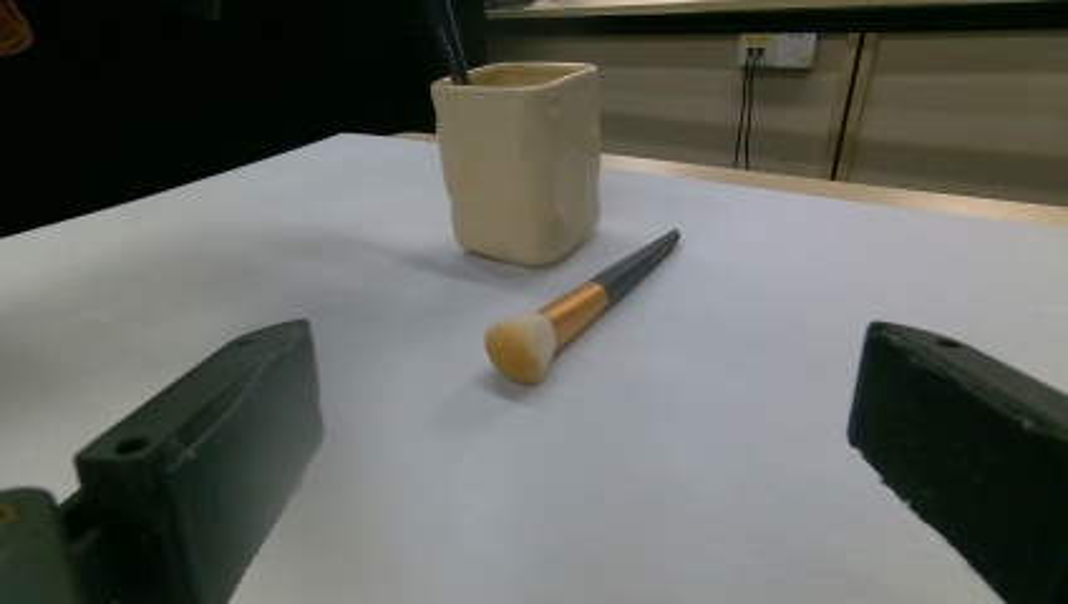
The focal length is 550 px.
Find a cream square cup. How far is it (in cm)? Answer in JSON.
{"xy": [520, 119], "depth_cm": 28.8}
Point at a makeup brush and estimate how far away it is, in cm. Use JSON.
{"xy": [527, 338], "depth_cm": 23.5}
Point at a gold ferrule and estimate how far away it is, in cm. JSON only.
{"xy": [573, 310], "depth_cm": 26.8}
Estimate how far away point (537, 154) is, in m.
0.298
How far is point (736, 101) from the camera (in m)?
1.421
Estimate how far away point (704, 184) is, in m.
0.445
